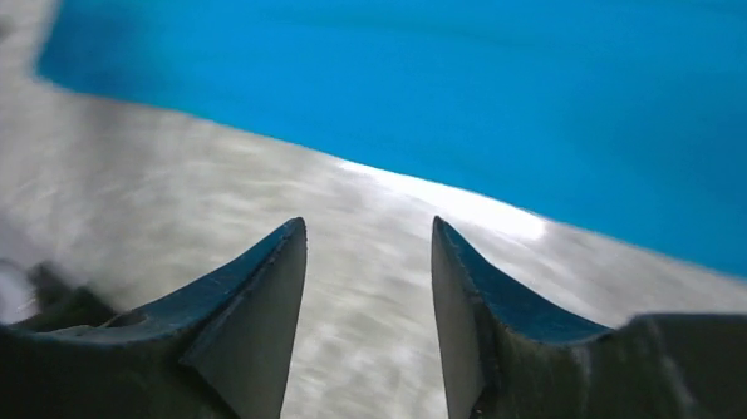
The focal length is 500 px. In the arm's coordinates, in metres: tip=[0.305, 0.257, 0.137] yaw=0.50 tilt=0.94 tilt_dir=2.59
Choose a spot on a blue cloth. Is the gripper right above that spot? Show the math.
Blue cloth: pixel (548, 42)
Where the gripper would land: (510, 187)
Offset right in the picture ≈ 0.018 m
Offset up in the picture ≈ 0.069 m
Picture right, in the arm's axes = (cos(yaw), sin(yaw)) = (cos(0.50), sin(0.50)) = (0.878, 0.479)
Picture up, in the arm's axes = (-sin(yaw), cos(yaw)) = (-0.479, 0.878)
Move = offset right × picture right + offset up × picture up = 0.018 × (0.878, 0.479) + 0.069 × (-0.479, 0.878) = (-0.017, 0.069) m
Target = tip + move = (0.305, 0.257) + (-0.017, 0.069) = (0.288, 0.326) m
Distance to move = √((-0.017)² + 0.069²) = 0.071 m
Lined up (within 0.02 m)? 0.071 ≥ 0.02, so no
